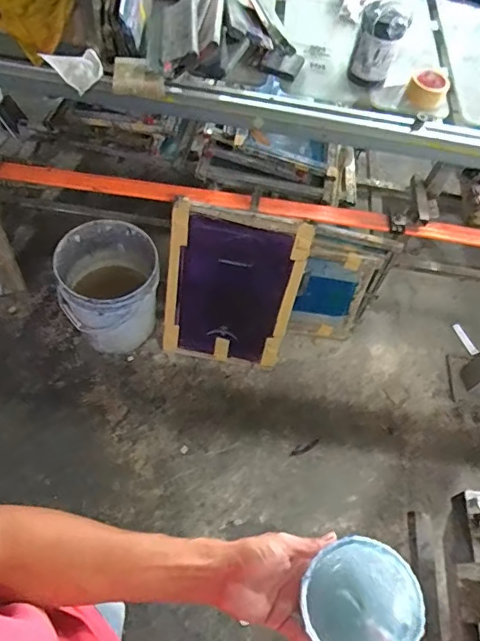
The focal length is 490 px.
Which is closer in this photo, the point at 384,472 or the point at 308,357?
the point at 384,472

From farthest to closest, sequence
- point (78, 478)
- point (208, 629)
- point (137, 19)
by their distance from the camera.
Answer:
point (78, 478) → point (208, 629) → point (137, 19)

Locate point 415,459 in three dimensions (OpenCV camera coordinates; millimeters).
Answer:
(560, 444, 1579)

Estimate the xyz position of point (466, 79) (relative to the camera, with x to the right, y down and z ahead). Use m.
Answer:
(0.582, -0.619, 1.269)

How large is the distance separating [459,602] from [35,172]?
1.248 meters

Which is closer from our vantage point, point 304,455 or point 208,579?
point 208,579

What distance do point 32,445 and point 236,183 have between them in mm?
1049

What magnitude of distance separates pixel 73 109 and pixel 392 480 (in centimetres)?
147.5

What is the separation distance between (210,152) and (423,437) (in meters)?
1.181

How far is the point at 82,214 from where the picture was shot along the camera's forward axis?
63.11 inches

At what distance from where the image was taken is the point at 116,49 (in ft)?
3.444

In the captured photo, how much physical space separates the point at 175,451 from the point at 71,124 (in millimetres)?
1058

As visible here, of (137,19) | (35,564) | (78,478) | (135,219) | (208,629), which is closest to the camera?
(35,564)

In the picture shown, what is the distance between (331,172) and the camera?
1627mm

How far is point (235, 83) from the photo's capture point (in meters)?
1.149

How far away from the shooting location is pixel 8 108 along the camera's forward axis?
155.2 cm

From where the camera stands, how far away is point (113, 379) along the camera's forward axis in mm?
1555

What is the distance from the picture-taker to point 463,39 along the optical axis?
52.85 inches

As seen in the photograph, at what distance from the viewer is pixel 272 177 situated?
1683mm

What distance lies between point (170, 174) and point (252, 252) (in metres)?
0.611

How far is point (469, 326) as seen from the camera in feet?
6.070

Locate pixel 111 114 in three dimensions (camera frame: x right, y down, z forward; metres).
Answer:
(-0.381, -0.609, 1.464)

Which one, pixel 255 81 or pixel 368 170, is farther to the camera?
pixel 368 170
